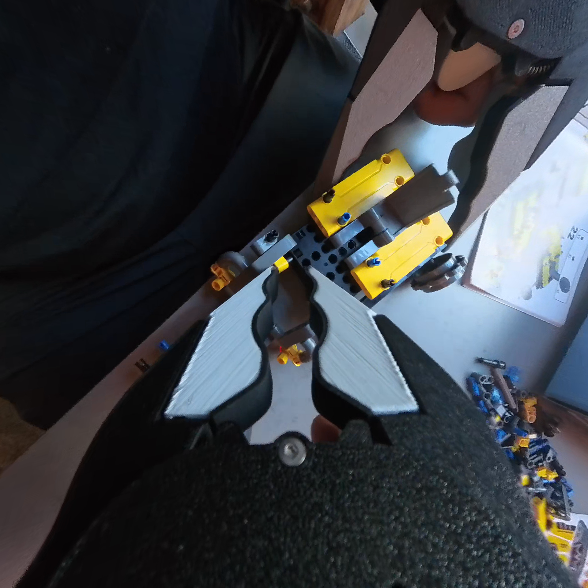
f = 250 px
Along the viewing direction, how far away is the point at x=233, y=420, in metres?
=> 0.07 metres
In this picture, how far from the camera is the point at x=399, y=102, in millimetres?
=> 129 millimetres
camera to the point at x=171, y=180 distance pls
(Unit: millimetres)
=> 195 millimetres
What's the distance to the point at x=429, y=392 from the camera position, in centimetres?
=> 7 centimetres
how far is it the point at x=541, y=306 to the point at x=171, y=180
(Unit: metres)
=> 0.35 metres
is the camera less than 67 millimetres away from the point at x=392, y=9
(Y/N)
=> N
